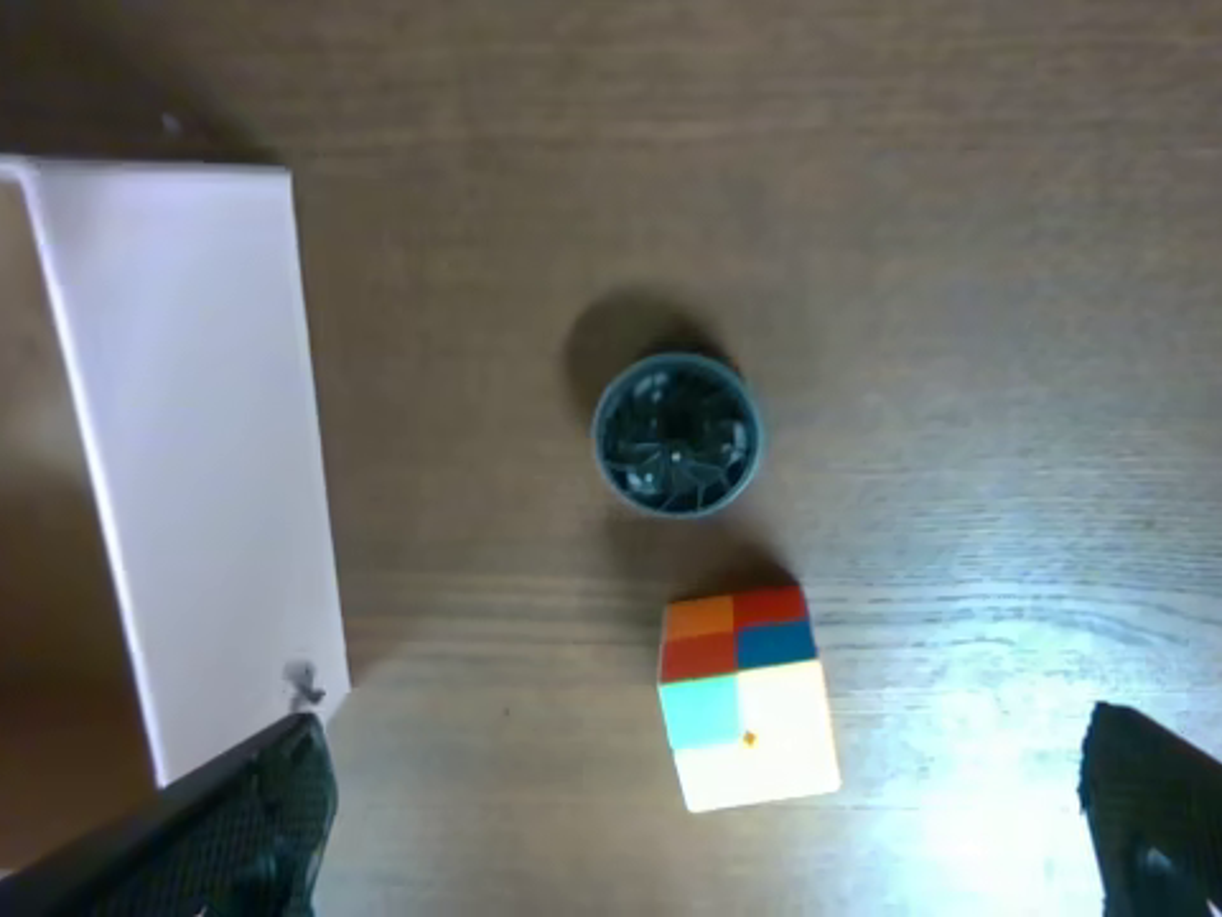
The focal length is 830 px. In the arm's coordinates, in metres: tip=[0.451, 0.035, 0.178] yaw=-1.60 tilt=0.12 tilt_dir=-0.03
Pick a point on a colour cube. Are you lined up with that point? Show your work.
Colour cube: pixel (747, 694)
Going straight down, the gripper lands at: (687, 409)
Error right in the image ≈ 0.018 m
Error up in the image ≈ -0.083 m
Image right, in the arm's axes = (cos(yaw), sin(yaw)) = (cos(-1.60), sin(-1.60)) = (-0.029, -1.000)
Image up, in the arm's axes = (-sin(yaw), cos(yaw)) = (1.000, -0.029)
Move = error right × image right + error up × image up = 0.018 × (-0.029, -1.000) + (-0.083) × (1.000, -0.029) = (-0.084, -0.016) m
Goal = tip + move = (0.451, 0.035) + (-0.084, -0.016) = (0.367, 0.019) m
Length of the move = √((-0.084)² + (-0.016)²) = 0.086 m
Lined up (within 0.02 m)? 0.086 ≥ 0.02, so no
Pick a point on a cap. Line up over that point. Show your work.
Cap: pixel (678, 439)
Going straight down, the gripper lands at: (687, 409)
Error right in the image ≈ -0.003 m
Error up in the image ≈ -0.009 m
Image right, in the arm's axes = (cos(yaw), sin(yaw)) = (cos(-1.60), sin(-1.60)) = (-0.029, -1.000)
Image up, in the arm's axes = (-sin(yaw), cos(yaw)) = (1.000, -0.029)
Move = error right × image right + error up × image up = -0.003 × (-0.029, -1.000) + (-0.009) × (1.000, -0.029) = (-0.009, 0.003) m
Goal = tip + move = (0.451, 0.035) + (-0.009, 0.003) = (0.442, 0.038) m
Length of the move = √((-0.009)² + 0.003²) = 0.009 m
Lined up before moving (within 0.02 m)? 0.009 < 0.02, so yes
